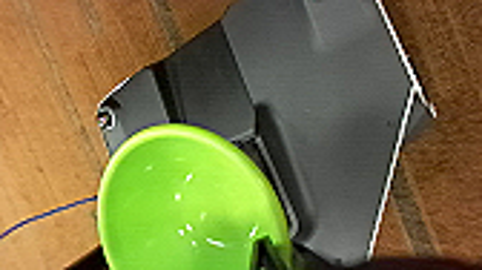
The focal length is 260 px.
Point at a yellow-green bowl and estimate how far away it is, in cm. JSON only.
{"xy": [187, 196], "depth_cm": 16.0}
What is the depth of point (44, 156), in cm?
132.4
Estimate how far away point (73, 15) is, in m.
0.990
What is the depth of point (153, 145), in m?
0.140
